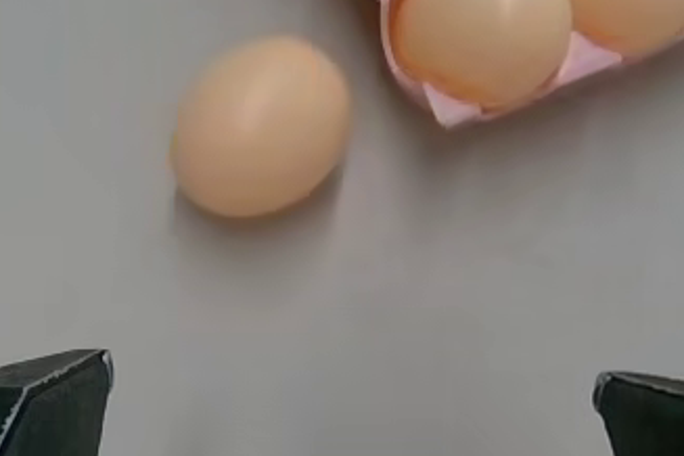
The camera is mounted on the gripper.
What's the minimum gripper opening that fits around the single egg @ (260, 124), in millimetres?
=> About 50 mm across.
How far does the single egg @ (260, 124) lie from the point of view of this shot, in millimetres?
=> Approximately 191 mm.
